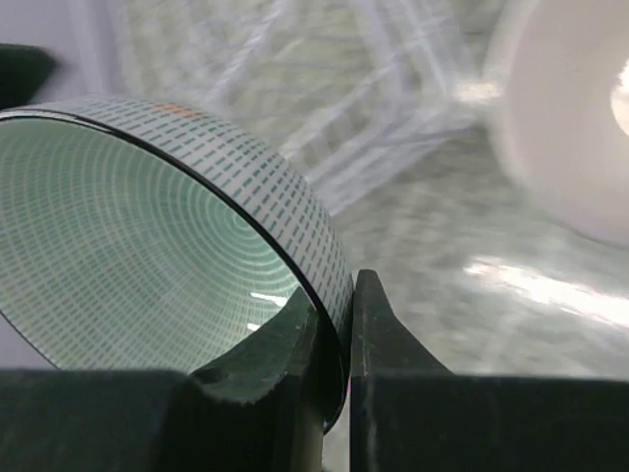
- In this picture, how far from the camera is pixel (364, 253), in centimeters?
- 40 centimeters.
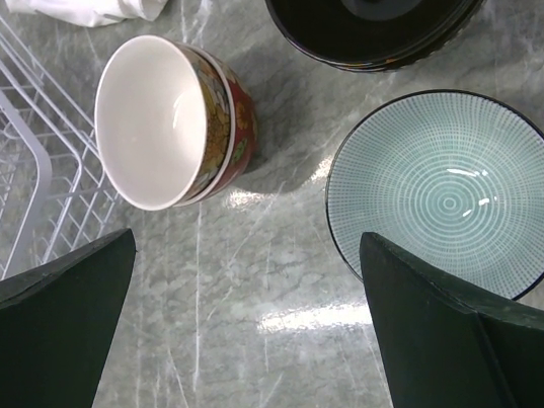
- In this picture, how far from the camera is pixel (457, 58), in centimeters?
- 24 centimeters.
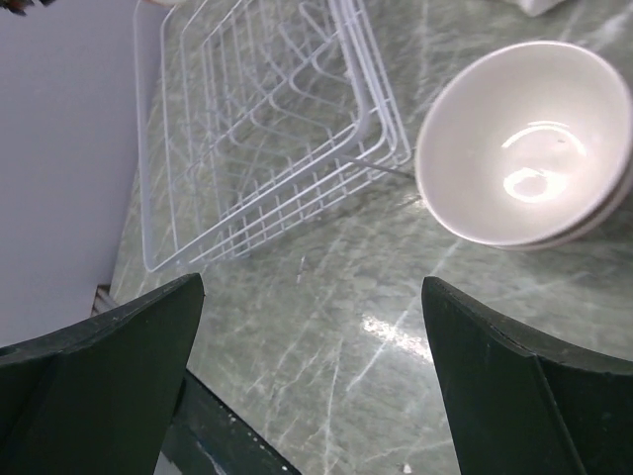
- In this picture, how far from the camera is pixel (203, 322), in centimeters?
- 54 centimeters.
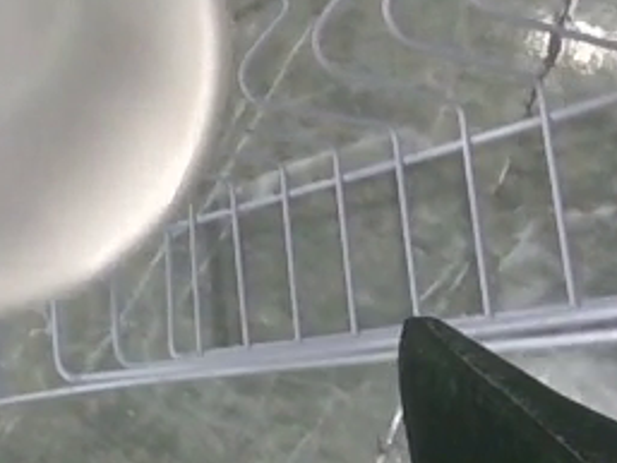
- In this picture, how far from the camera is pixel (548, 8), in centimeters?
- 35 centimeters.
